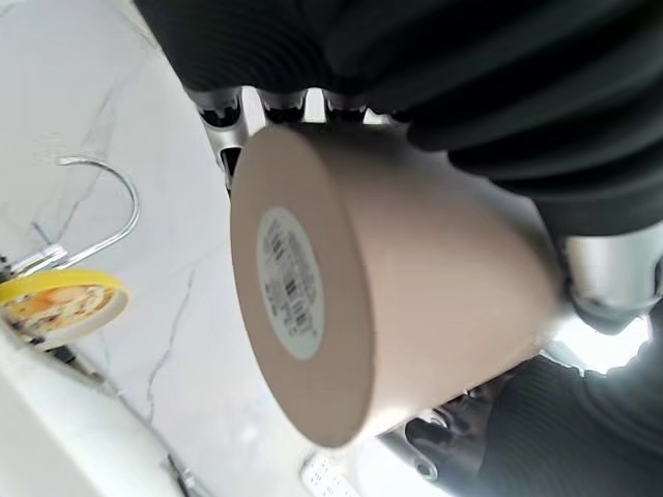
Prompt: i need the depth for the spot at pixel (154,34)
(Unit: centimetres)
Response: Approximately 7 centimetres

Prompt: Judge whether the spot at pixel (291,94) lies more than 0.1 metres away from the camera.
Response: No

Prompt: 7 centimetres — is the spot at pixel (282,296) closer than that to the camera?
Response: No

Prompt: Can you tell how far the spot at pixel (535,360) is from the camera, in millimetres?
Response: Approximately 143 millimetres

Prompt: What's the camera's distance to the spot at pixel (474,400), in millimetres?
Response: Approximately 142 millimetres

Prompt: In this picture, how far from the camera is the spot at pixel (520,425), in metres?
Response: Approximately 0.13 metres

